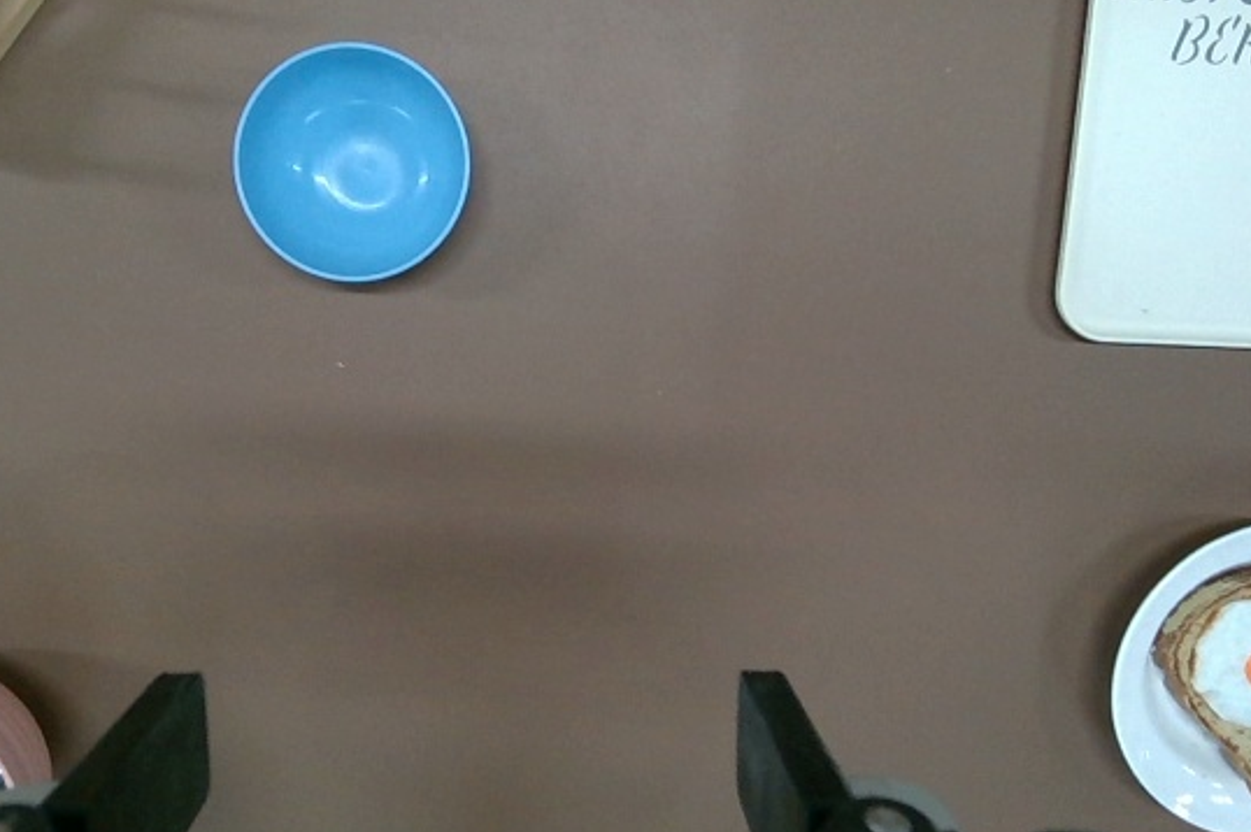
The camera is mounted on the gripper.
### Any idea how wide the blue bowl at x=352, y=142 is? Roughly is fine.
13 centimetres

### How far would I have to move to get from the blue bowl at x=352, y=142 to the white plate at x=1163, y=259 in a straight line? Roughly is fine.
53 centimetres

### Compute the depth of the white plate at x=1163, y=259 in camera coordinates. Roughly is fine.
58 centimetres

